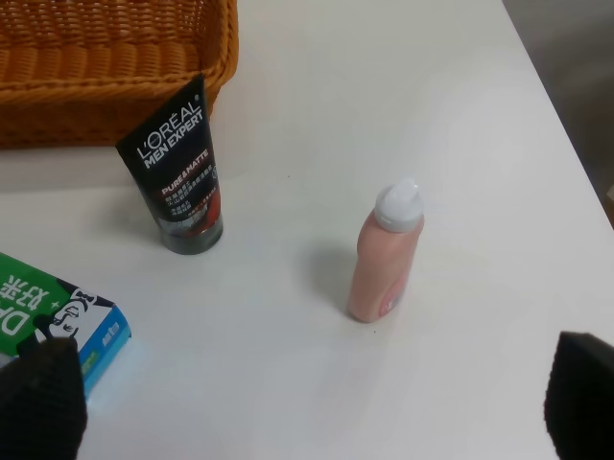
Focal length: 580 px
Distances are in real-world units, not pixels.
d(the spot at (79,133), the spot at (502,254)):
355 mm
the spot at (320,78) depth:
567 mm
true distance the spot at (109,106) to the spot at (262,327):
205 mm
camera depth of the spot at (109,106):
445 mm
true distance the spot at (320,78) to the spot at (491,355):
312 mm
